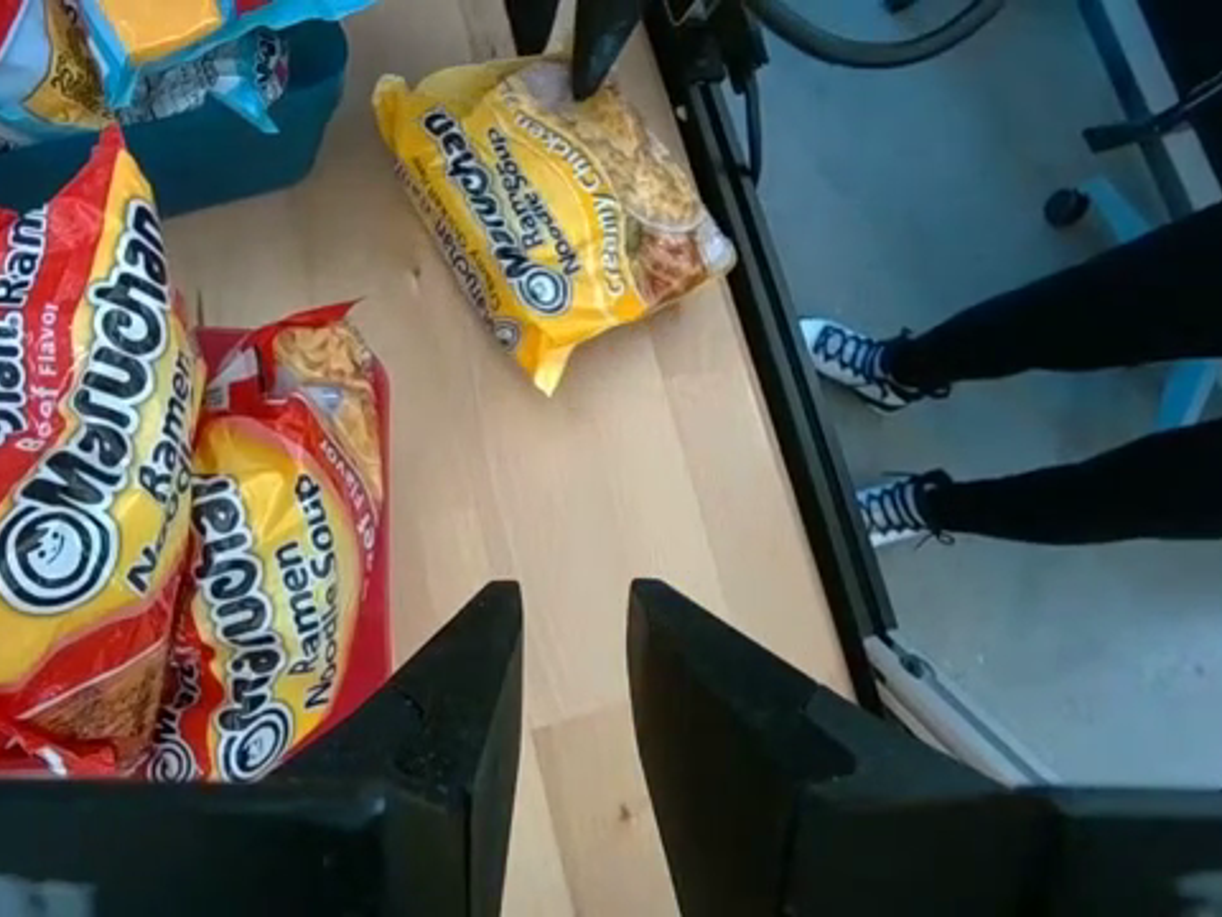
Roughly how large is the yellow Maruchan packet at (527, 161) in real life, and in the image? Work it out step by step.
True span ≈ 13.0 cm
Edge pixels: (463, 67), (635, 319)
Span in the image = √((635 - 463)² + (319 - 67)²) = 305 px
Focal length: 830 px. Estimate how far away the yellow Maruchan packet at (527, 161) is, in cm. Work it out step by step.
Distance from the camera = focal length × true span / span in the image = 830 × 13.0 / 305 = 35.4 cm
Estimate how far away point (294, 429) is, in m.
0.215
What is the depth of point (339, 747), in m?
0.063
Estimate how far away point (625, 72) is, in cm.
40.4
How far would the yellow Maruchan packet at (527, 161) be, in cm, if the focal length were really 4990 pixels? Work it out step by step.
Distance from the camera = focal length × true span / span in the image = 4990 × 13.0 / 305 = 212.7 cm
